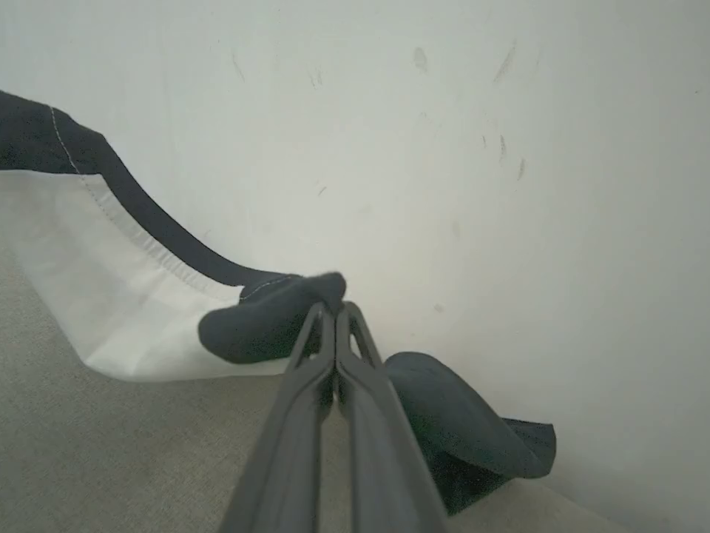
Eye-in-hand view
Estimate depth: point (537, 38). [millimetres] 235 millimetres
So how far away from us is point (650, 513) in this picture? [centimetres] 35 centimetres
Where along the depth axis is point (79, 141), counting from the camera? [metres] 0.16 metres
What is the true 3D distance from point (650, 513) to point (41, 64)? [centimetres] 100 centimetres
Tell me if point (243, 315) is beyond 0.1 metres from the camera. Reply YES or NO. YES
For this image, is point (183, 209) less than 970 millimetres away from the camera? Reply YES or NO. YES
